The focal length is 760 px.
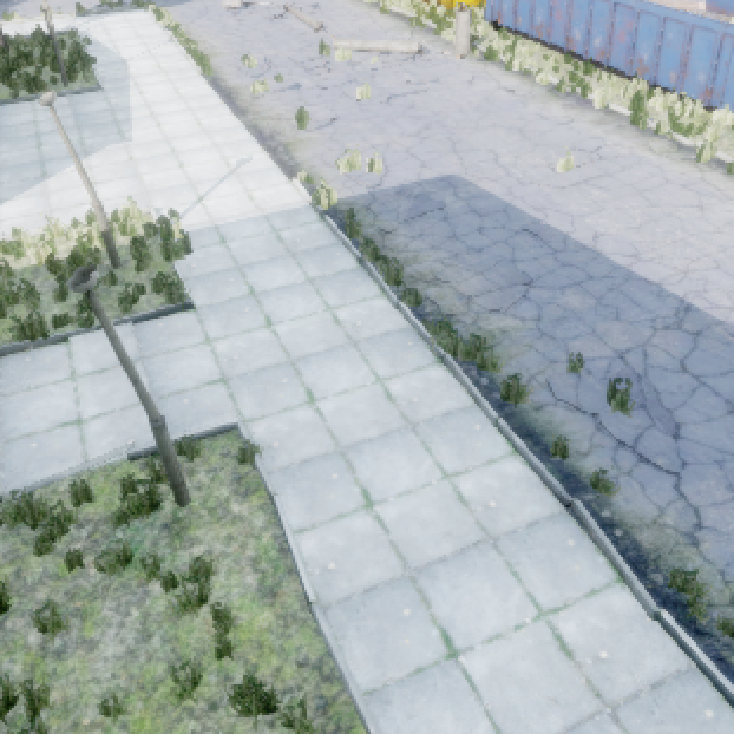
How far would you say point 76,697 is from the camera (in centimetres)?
754

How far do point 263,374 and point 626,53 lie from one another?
51.6 feet

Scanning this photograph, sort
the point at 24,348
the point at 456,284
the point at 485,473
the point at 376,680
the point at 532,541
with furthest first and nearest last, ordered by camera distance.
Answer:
1. the point at 456,284
2. the point at 24,348
3. the point at 485,473
4. the point at 532,541
5. the point at 376,680

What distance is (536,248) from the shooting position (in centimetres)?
1362

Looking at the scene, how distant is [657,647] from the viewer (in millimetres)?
7709

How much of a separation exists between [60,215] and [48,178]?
216cm

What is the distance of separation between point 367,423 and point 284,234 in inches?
217

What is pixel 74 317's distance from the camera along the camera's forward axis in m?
12.2

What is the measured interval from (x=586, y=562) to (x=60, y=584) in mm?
5618

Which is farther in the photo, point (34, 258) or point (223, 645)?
point (34, 258)

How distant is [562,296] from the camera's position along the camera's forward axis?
12398mm

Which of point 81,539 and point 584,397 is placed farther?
point 584,397

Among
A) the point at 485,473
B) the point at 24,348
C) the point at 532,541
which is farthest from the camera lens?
the point at 24,348

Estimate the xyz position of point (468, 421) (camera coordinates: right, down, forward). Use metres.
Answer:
(1.34, 0.65, 10.19)

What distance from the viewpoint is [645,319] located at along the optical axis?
11.8m

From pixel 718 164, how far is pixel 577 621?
1224 centimetres

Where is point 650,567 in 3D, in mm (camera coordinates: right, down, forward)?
(2993, 2047, 8391)

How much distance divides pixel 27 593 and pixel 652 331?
9.04 m

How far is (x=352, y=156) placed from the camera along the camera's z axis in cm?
1629

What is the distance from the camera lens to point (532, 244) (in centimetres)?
1376

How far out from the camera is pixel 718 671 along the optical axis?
735 cm

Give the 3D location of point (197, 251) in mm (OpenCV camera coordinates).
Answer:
(-3184, -2229, 13967)
